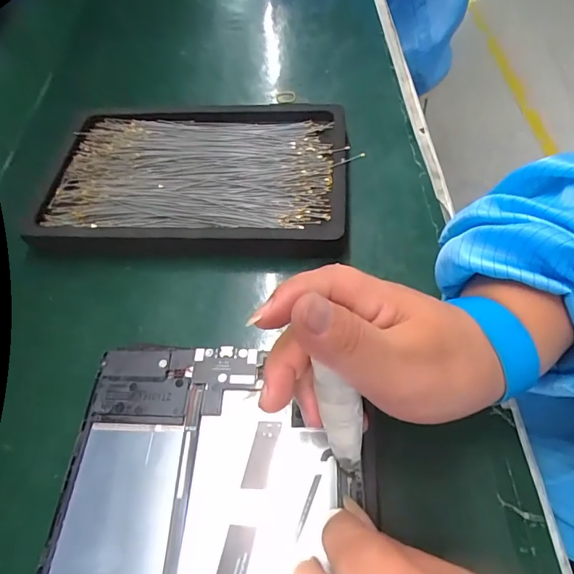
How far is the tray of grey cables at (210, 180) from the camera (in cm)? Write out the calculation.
Opposite edges: (23, 229), (348, 231)
Physical size ≈ 26.7 cm
Size in the image = √((348 − 23)² + (231 − 229)²) = 325 px
Focal length ≈ 430 px
Distance from the camera = focal length × physical size / size in the image = 430 × 26.7 / 325 = 35.3 cm
